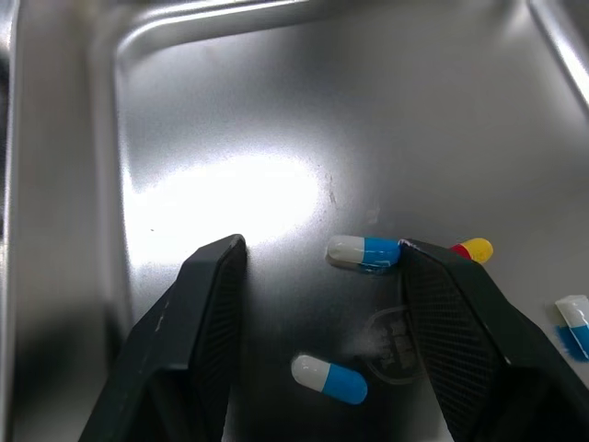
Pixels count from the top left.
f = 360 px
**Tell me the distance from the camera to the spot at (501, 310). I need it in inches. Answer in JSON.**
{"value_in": 2.6}

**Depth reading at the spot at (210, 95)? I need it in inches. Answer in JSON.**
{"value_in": 4.7}

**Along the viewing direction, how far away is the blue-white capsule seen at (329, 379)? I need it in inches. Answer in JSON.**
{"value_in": 3.4}

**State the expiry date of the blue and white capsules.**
I can't tell the expiry date of the capsules from this photo.

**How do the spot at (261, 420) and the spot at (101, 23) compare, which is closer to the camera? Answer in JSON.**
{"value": "spot at (261, 420)"}

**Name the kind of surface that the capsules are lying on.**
They are lying on a shiny, silver-coloured metal tray.

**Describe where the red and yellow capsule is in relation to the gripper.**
The red and yellow capsule is partly hidden behind the gripper's right finger.

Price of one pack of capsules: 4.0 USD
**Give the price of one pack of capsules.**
4.0 USD

